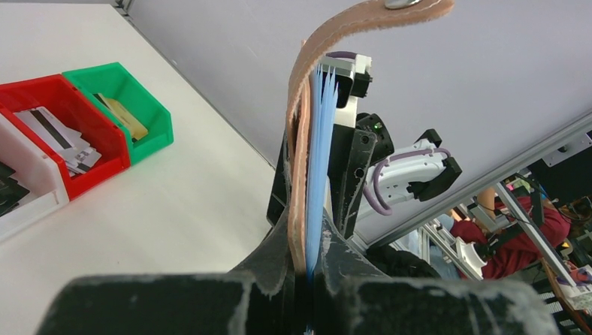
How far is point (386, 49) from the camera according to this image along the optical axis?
76.2cm

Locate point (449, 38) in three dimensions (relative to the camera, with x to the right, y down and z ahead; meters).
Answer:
(0.344, -0.289, 0.709)

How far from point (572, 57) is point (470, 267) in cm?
100.8

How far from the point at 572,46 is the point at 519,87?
4.59 inches

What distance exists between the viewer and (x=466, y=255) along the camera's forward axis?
4.627 ft

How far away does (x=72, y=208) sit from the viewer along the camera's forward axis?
51.2 centimetres

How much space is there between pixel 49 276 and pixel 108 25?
2.061 feet

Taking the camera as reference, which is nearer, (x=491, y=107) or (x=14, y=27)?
(x=14, y=27)

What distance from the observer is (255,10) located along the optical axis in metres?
0.829

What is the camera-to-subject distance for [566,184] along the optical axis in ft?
2.774

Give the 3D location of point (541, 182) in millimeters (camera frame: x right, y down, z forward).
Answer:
(691, 43, 877)

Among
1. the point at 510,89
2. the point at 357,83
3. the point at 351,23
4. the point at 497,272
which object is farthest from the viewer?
the point at 497,272

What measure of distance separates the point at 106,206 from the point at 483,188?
2.750 feet

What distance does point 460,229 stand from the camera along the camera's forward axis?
1.591m

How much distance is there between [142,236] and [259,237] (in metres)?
0.253

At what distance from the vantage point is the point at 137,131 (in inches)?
26.25

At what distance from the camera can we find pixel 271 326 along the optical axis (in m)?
0.053

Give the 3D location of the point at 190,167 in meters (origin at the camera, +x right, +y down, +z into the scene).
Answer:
(-0.229, -0.001, 0.718)

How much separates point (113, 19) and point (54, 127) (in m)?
0.425

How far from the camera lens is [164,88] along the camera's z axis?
0.813 meters

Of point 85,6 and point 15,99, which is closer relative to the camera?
point 15,99

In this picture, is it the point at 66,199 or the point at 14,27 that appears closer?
the point at 66,199

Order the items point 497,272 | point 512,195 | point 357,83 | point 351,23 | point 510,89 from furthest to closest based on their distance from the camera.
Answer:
point 497,272, point 512,195, point 510,89, point 357,83, point 351,23
